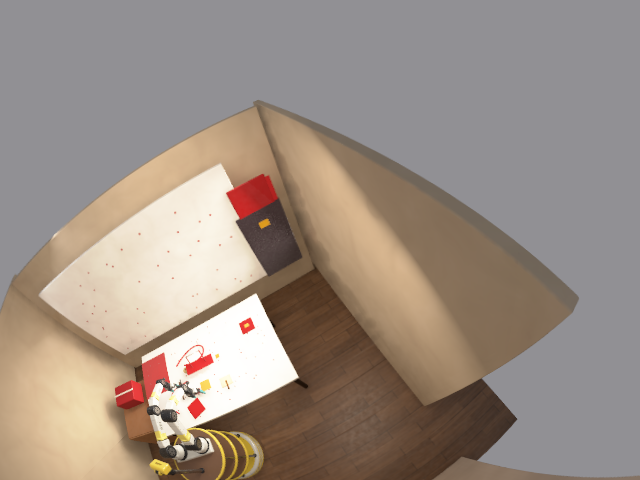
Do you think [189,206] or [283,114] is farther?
[189,206]

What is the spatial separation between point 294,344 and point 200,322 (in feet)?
4.605

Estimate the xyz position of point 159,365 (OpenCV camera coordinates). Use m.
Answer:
(-1.891, 1.478, 2.304)

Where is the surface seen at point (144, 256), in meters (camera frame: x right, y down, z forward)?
(-1.647, 0.155, 1.976)

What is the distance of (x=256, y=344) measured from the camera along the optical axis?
7.703 feet

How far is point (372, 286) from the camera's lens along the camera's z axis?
1813 millimetres

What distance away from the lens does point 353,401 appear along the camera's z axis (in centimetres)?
239.2

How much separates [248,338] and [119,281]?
57.93 inches

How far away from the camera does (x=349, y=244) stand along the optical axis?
1806 mm

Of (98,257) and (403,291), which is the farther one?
(98,257)

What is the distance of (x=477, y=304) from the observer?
785mm

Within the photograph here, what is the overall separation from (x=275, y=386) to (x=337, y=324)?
126.6cm

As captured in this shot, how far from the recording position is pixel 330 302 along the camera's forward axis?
10.907 ft

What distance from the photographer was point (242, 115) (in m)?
1.977

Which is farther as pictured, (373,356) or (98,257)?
(373,356)

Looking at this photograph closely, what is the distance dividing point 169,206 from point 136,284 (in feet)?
3.167

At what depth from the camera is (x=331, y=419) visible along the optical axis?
229.3 centimetres

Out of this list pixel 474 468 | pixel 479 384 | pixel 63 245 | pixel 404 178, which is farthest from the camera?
pixel 479 384

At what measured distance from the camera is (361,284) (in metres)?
2.050

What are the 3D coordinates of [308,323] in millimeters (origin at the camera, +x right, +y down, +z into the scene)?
(-150, 1090, 3176)

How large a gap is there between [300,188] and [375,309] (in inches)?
49.04

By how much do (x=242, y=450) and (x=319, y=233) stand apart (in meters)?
2.379

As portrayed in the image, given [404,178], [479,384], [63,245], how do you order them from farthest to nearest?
[479,384]
[63,245]
[404,178]
